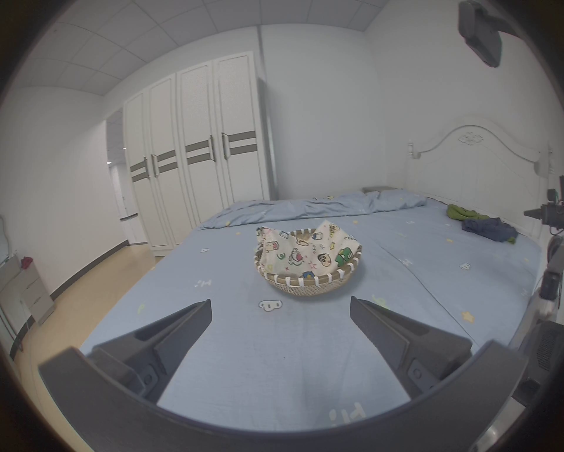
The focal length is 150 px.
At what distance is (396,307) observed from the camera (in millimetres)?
252

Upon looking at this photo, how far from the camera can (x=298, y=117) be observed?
1.57 metres

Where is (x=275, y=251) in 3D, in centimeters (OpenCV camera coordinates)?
(-1.2, 5.2, 31.9)

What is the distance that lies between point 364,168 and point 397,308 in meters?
1.99

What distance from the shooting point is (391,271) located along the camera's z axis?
35.7 cm

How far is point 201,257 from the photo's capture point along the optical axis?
0.57 m

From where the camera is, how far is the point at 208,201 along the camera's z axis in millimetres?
1374

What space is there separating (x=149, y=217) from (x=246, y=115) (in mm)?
1492

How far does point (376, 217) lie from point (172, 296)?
979 millimetres

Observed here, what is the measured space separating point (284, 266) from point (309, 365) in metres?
0.19

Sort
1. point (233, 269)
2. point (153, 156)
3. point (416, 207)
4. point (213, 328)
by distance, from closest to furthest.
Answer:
point (213, 328) → point (233, 269) → point (416, 207) → point (153, 156)

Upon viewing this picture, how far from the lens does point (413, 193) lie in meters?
0.98

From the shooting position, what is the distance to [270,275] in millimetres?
304

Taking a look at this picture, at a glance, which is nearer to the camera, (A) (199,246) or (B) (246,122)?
(A) (199,246)

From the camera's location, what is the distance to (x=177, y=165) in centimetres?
123.8

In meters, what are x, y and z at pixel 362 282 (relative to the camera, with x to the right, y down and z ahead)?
(0.206, 0.141, 0.345)

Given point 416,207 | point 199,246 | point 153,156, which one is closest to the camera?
point 199,246

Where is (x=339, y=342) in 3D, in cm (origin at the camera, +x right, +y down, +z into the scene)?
(10.0, 20.0, 21.3)

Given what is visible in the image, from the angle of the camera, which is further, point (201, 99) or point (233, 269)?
point (201, 99)

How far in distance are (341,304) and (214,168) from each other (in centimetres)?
140.9

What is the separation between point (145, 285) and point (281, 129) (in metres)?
1.88

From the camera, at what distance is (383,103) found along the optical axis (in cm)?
145.2

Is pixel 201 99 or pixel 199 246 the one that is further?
pixel 201 99
